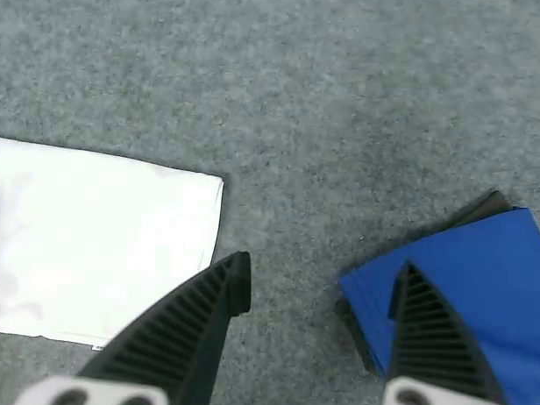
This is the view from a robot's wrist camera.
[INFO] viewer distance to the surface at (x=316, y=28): 347mm
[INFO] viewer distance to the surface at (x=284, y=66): 339mm
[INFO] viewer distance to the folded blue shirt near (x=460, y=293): 302mm
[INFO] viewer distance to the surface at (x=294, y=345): 313mm
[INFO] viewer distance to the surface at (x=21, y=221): 290mm
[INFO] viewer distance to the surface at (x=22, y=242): 288mm
